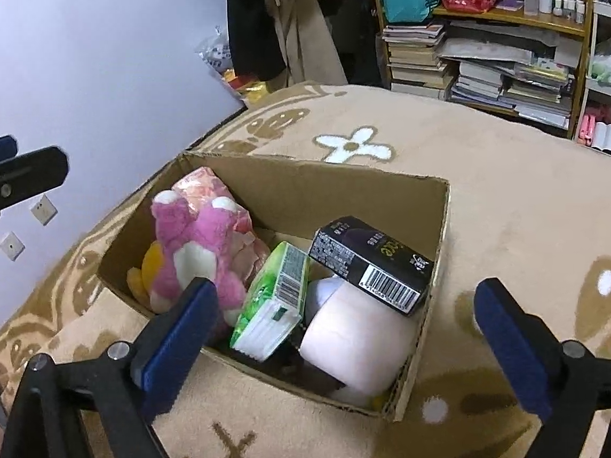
If someone said the dark pack at (374, 262) is to the right of the plush toy at (192, 246) in this photo, would they be wrong? Format: JSON Answer: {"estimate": "no"}
Is this statement false or true: the plush toy at (192, 246) is not to the left of the dark pack at (374, 262)? Format: JSON Answer: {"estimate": "false"}
